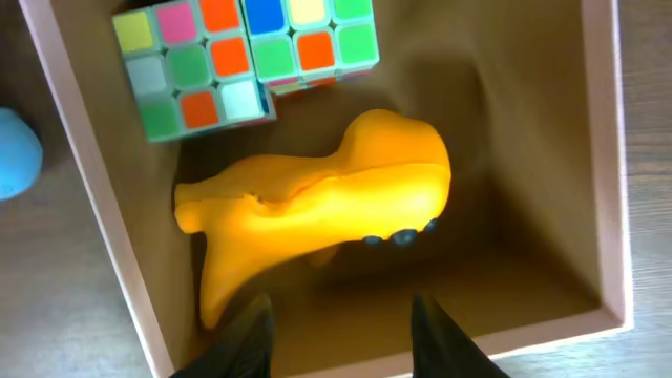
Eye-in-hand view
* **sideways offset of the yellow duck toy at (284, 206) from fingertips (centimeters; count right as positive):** -2
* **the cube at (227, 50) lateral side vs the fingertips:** left
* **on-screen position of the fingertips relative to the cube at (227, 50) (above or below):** below
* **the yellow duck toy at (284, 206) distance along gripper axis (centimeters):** 7
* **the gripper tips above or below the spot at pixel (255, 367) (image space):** above
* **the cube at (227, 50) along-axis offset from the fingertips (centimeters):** 9
